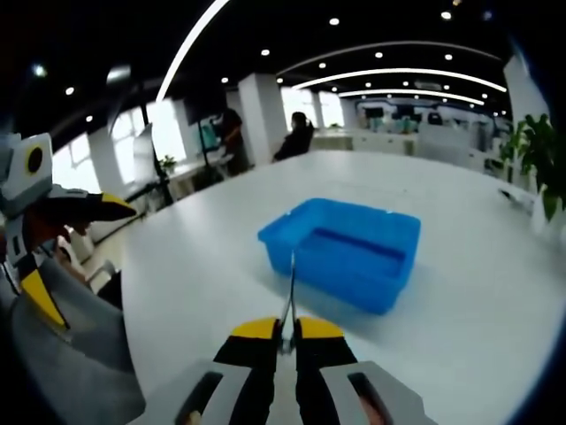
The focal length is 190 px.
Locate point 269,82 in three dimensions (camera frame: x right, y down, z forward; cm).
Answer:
(-37.5, -322.4, 332.8)

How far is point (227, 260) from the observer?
272 mm

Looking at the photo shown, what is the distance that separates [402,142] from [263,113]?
9.453 ft

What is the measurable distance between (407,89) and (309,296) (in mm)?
6270

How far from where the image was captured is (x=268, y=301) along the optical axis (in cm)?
19.4

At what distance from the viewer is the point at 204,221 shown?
42.0 centimetres

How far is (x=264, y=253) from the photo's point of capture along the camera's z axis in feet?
0.905

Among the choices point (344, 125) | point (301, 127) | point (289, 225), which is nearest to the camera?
point (289, 225)

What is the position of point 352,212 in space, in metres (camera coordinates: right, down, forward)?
(0.093, -0.019, 0.250)

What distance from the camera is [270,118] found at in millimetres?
3671

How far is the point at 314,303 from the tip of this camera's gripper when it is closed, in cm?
6.6

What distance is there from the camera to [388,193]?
39.8 cm

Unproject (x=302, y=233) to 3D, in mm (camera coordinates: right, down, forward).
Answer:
(24, 12, 280)

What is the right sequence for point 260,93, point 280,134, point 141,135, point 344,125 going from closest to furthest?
point 141,135 < point 260,93 < point 280,134 < point 344,125

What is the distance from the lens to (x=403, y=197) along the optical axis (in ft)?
1.208

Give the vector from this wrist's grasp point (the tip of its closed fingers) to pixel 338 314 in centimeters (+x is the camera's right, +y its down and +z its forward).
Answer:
(4.7, 2.6, 3.9)

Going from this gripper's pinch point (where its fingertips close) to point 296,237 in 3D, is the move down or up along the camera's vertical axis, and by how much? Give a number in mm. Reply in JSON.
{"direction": "up", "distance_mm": 44}

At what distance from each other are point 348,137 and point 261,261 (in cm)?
297.3

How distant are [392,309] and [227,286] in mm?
194

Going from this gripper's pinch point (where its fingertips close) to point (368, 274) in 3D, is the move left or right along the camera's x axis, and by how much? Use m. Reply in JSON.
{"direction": "right", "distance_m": 0.064}

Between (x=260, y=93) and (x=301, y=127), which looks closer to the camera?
(x=301, y=127)

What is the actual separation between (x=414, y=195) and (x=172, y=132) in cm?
460.2

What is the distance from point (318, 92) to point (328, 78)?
1.079 meters

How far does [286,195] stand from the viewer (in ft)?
1.581

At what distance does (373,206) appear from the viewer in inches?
13.77

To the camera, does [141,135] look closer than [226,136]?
Yes

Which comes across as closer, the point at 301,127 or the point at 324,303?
the point at 324,303
